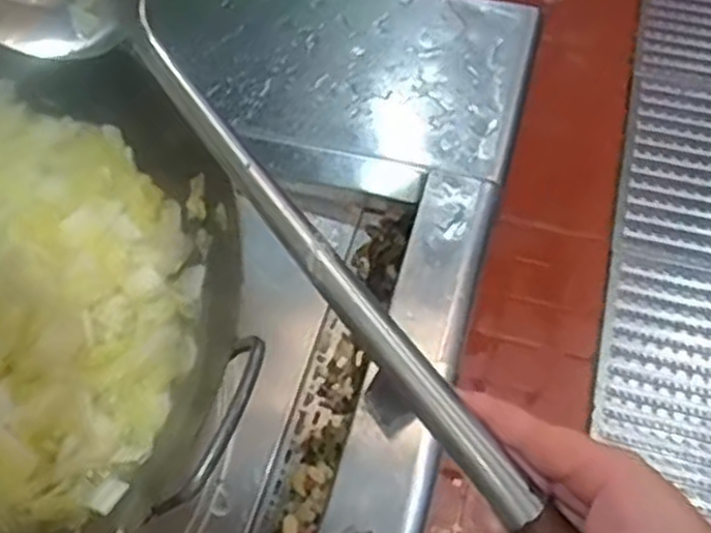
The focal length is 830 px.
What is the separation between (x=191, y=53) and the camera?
96.0 centimetres

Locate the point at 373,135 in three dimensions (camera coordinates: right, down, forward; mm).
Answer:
(18, -146, 913)

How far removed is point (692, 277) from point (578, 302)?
0.24 m

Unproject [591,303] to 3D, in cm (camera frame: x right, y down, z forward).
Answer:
(47.0, 7.4, 169.3)

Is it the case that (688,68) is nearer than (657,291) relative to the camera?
No

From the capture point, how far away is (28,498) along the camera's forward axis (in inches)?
21.47

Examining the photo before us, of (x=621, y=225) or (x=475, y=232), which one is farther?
(x=621, y=225)

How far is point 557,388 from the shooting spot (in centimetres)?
162.2

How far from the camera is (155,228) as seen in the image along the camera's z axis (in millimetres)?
664

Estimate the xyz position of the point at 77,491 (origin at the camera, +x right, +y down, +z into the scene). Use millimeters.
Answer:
(-187, 150, 545)

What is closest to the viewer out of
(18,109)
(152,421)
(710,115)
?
(152,421)

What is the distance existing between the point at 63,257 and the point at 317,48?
0.46 m

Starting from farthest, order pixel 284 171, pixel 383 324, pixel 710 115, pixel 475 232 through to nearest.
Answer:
pixel 710 115, pixel 284 171, pixel 475 232, pixel 383 324

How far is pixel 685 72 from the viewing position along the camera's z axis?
79.18 inches

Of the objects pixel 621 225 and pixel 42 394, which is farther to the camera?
pixel 621 225

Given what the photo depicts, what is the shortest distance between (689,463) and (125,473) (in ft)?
4.08

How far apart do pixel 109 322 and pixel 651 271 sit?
4.453 feet

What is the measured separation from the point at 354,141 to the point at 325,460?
1.142 feet

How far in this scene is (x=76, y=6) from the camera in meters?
0.42

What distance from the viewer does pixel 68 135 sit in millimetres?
713

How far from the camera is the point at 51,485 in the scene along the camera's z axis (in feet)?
1.80

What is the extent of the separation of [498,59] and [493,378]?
80.8cm

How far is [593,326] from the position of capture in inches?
65.56
